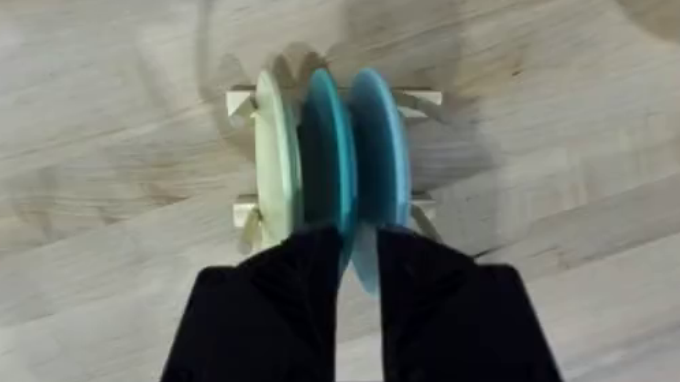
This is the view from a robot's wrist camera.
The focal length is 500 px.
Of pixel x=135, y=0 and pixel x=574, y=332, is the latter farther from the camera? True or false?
true

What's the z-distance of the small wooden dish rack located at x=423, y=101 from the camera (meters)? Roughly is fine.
I'd estimate 0.30 m.

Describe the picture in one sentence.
Two black gripper fingers reach toward three round plates, pale yellow, teal and light blue, standing in a small rack on a wooden surface.

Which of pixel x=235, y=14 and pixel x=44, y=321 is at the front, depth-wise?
It looks like pixel x=235, y=14 is nearer.

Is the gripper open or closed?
The gripper is nearly closed, with only a narrow gap between its fingers.

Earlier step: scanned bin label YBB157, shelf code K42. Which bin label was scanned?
Bin label YBB157.

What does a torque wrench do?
It tightens a bolt or nut to a set amount of torque.

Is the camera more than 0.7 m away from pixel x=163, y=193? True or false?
false

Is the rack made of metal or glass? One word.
Neither

